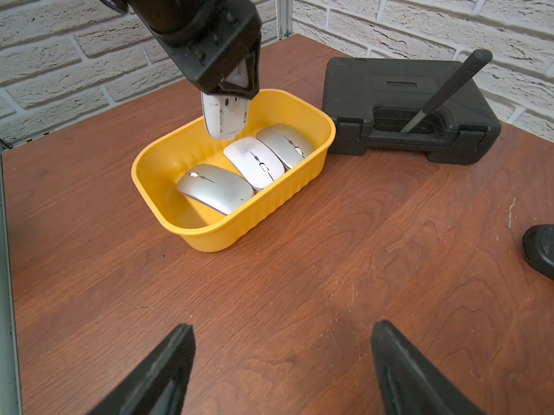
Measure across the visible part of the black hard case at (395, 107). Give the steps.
Physical size ≈ 23.2 cm
Opposite edges: (323, 102), (495, 115)
Size in the image = √((495 - 323)² + (115 - 102)²) = 172 px
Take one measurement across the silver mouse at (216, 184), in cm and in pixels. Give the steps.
Physical size ≈ 5.4 cm
Opposite edges: (207, 205), (224, 169)
Size in the image = √((224 - 207)² + (205 - 169)²) = 40 px
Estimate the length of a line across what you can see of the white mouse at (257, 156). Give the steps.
Physical size ≈ 5.3 cm
Opposite edges: (240, 172), (268, 148)
Size in the image = √((268 - 240)² + (172 - 148)²) = 37 px
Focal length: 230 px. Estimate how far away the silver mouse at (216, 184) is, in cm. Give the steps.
Distance = focal length · physical size / size in the image = 230 · 5.4 / 40 = 31.1 cm
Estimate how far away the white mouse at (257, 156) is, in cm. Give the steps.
Distance = focal length · physical size / size in the image = 230 · 5.3 / 37 = 32.9 cm
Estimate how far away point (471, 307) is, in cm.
23.8
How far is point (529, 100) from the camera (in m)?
0.394
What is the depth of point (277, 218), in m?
0.302
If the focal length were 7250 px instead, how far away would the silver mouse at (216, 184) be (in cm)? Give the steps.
Distance = focal length · physical size / size in the image = 7250 · 5.4 / 40 = 978.8 cm
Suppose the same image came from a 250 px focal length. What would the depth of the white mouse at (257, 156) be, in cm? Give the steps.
Distance = focal length · physical size / size in the image = 250 · 5.3 / 37 = 35.8 cm
